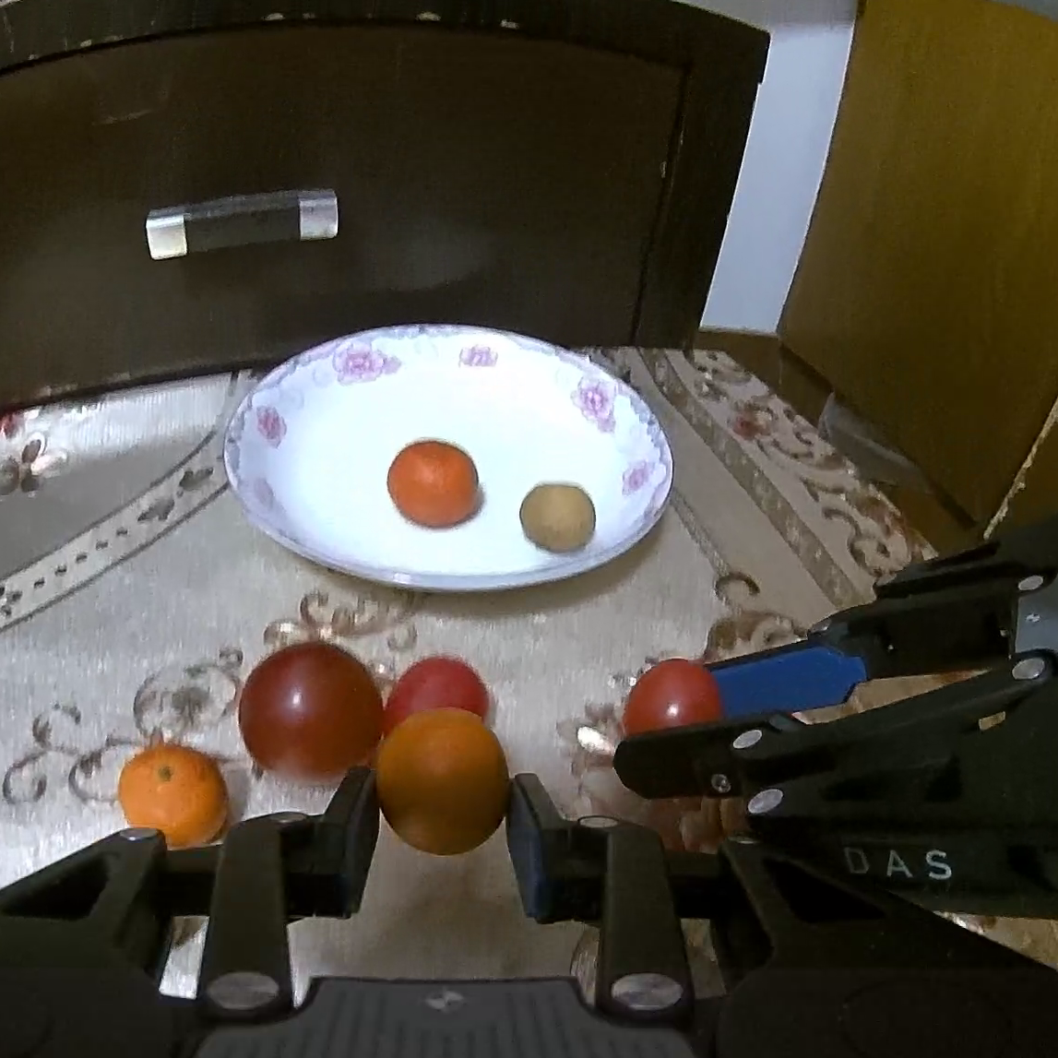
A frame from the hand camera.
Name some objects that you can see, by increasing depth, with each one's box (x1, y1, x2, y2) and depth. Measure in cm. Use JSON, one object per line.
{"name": "dark red ball", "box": [238, 642, 383, 783], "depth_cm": 17.9}
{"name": "white floral plate", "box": [224, 326, 672, 591], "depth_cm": 29.0}

